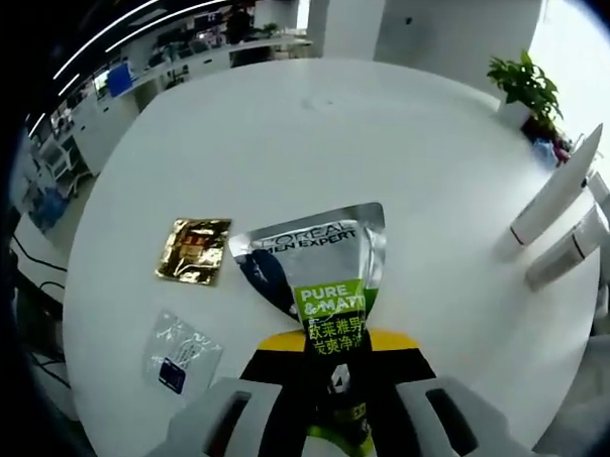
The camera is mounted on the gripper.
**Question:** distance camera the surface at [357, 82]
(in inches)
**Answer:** 17.9 inches.

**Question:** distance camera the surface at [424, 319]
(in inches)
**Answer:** 5.2 inches.

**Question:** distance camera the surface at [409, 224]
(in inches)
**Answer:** 7.2 inches.

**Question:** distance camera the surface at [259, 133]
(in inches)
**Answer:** 10.9 inches.

